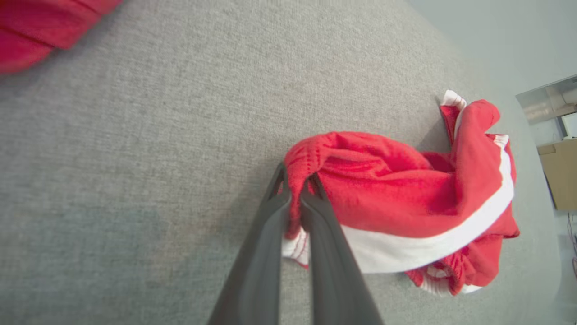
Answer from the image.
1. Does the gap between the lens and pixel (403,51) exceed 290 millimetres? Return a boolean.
false
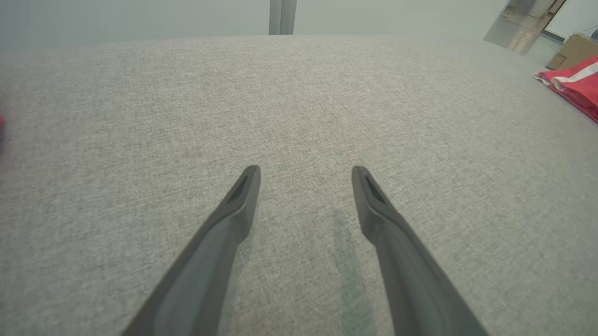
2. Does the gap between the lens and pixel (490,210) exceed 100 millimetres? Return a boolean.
true
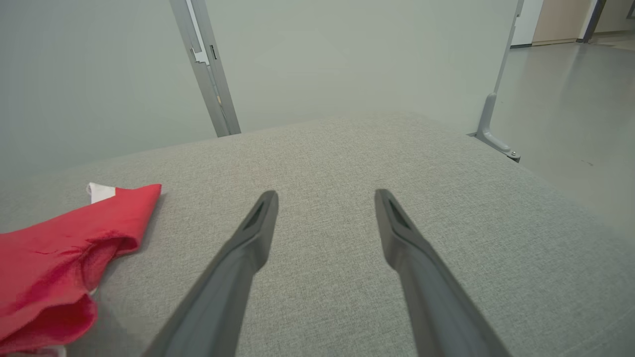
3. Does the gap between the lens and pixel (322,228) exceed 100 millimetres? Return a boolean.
true
